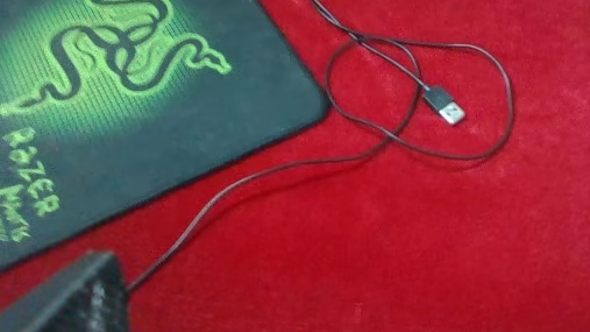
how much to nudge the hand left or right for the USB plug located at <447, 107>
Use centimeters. 4.9 centimeters right
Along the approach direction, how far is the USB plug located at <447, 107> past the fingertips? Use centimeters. 33.9 centimeters
